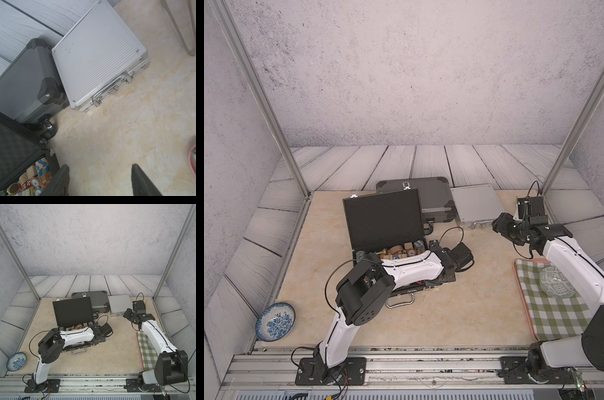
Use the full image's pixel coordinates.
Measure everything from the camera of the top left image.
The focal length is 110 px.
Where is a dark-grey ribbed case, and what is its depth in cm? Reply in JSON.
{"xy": [23, 84], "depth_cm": 31.4}
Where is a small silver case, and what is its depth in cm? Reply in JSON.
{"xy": [95, 56], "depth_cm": 26.9}
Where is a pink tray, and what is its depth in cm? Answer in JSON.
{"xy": [190, 152], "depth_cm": 19.7}
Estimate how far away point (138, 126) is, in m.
0.253
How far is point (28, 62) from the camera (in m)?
0.318
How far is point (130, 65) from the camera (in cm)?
23.4
